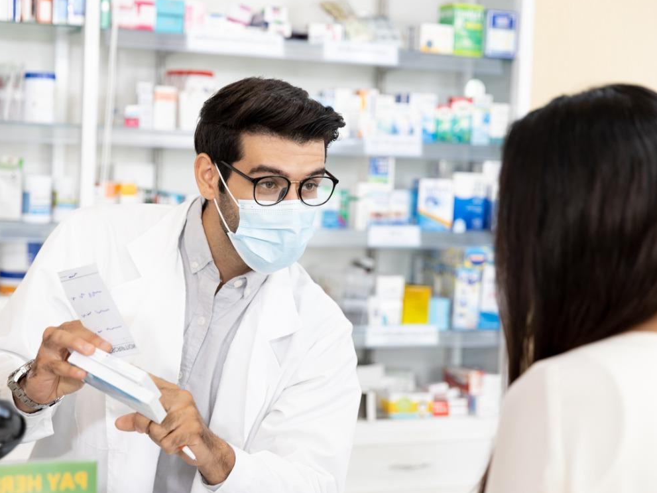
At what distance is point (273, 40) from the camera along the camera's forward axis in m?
3.21

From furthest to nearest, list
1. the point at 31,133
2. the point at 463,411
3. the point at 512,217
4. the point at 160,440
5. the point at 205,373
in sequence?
1. the point at 463,411
2. the point at 31,133
3. the point at 205,373
4. the point at 160,440
5. the point at 512,217

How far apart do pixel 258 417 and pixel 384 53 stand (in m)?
2.01

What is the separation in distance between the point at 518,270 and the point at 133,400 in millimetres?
594

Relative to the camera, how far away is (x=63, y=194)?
307cm

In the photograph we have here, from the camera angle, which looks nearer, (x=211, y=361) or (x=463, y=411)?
(x=211, y=361)

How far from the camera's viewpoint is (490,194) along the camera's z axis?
361cm

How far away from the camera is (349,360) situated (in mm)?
1886

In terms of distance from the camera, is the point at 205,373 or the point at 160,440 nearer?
the point at 160,440

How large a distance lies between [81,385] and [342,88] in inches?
92.7

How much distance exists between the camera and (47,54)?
330cm

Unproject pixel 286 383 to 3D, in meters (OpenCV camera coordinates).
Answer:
(-0.09, 0.31, 1.82)

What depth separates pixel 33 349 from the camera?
176 cm

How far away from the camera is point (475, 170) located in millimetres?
3828

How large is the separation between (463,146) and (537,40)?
67 centimetres

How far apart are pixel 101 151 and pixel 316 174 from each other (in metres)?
1.76

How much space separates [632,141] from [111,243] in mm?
1298

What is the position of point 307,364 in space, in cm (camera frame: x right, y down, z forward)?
(-5, 27, 183)

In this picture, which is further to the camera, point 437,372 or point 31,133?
point 437,372

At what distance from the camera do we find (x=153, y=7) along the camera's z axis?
3.08 metres

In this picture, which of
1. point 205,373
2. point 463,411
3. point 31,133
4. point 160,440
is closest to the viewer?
point 160,440

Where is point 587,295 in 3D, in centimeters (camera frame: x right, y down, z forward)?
(30, 6, 94)

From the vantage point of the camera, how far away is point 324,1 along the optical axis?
3.40 metres
